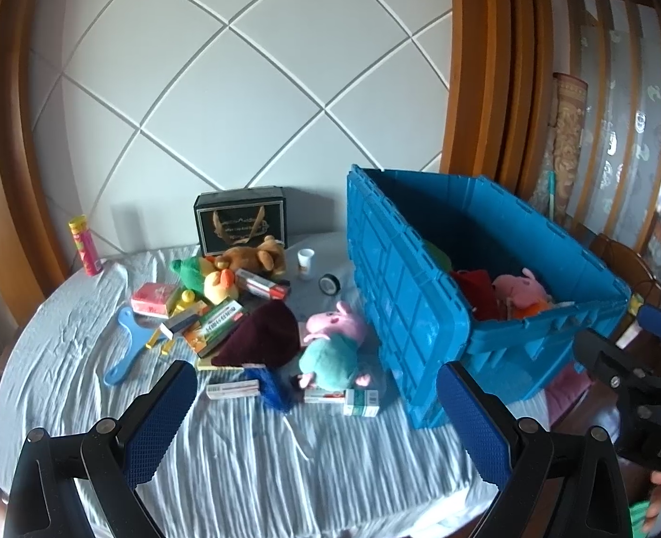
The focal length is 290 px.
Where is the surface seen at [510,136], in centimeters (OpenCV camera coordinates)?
(69.0, -50.7, 87.8)

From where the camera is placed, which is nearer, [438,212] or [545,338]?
[545,338]

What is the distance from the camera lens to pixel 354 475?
377mm

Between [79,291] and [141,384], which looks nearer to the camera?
[141,384]

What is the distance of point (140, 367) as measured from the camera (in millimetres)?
509

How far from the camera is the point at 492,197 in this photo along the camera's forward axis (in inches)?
27.52

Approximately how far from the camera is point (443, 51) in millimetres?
786

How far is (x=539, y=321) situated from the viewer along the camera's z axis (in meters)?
0.263

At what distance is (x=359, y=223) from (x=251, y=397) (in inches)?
15.97

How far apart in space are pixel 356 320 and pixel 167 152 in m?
0.769

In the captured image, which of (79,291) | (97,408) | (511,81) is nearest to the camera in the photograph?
(97,408)

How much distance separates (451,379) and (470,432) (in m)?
0.023

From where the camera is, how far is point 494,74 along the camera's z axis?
72.1 centimetres

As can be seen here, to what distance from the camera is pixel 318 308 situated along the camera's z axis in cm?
71.3

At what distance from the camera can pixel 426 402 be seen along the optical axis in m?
0.343

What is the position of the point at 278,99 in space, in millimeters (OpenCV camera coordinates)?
(-156, -527, 789)

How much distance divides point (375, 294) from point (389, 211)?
0.143 metres

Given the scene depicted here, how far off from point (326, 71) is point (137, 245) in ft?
2.921

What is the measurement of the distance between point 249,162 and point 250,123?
0.128m

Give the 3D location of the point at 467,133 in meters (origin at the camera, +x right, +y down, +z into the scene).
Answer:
(0.489, -0.479, 0.875)

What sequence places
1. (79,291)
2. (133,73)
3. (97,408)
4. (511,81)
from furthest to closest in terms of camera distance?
(511,81), (79,291), (133,73), (97,408)

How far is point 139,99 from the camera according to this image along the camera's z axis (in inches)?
25.55

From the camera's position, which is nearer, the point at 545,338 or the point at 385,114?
the point at 545,338
